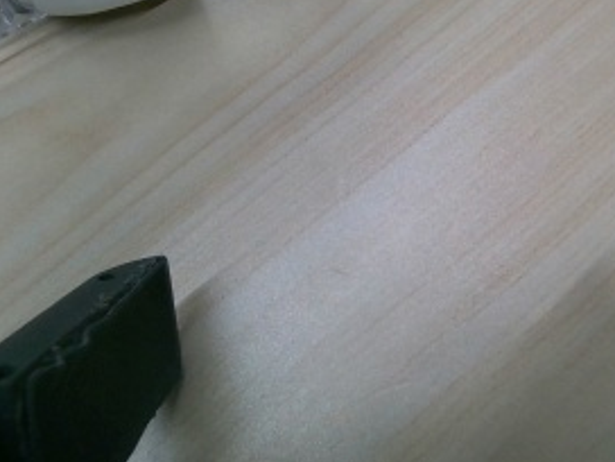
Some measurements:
Looking through the camera, pixel (39,152) is about 4.7 in away.
Measured point to point, pixel (195,191) and pixel (39,152) are 1.5 in apart.
The vector from pixel (306,243) to pixel (351,300) has a length of 0.6 in.
Seen from the camera, of pixel (484,254) and pixel (80,114) the further one is pixel (80,114).
From the viewpoint of this photo, pixel (195,191) is 4.4 in away.
The distance between the lens and pixel (541,198) is 4.1 in.
